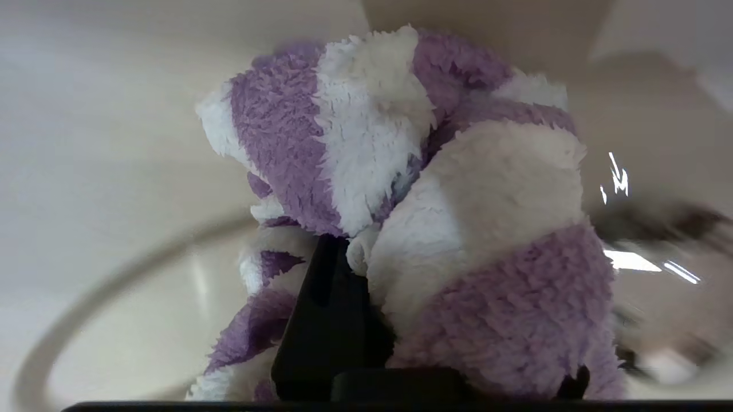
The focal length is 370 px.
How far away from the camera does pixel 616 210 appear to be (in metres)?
0.14

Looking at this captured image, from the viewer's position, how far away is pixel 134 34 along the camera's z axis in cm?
11.7

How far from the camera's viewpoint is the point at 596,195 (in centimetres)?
13.6

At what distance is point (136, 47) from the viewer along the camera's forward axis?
0.12 metres

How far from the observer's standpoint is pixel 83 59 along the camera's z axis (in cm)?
11.7

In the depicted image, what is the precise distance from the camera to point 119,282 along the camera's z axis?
0.15 meters

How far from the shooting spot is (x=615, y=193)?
0.14 metres

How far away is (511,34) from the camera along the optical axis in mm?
122
